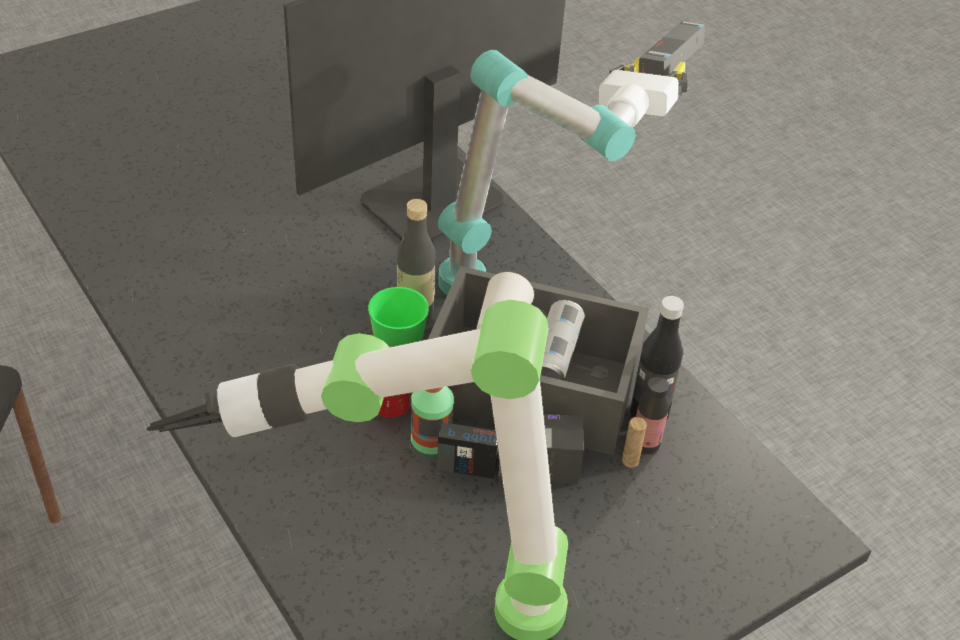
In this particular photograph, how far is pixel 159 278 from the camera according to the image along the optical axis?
6.854ft

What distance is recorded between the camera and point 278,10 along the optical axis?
269.9cm

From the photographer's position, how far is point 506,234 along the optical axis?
2211 mm

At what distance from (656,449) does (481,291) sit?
0.367m

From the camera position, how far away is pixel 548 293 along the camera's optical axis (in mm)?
1939

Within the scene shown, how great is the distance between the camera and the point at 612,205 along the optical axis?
3630 mm

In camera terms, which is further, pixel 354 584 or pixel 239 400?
pixel 354 584

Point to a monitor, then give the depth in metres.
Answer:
[402, 88], 2.039 metres

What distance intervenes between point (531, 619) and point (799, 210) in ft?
7.608

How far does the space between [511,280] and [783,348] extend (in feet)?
5.029

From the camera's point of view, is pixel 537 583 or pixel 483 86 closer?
pixel 537 583

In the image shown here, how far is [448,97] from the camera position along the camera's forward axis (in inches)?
81.99

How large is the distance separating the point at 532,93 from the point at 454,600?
73.4 centimetres

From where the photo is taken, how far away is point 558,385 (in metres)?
1.797

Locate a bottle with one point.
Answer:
[430, 417]

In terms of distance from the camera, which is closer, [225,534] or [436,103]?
[436,103]

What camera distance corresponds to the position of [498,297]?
1882 millimetres

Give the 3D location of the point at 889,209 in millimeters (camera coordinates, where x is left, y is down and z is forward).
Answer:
(-1196, -323, 3677)

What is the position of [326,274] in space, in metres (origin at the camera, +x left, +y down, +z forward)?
(0.258, -0.076, 2.115)
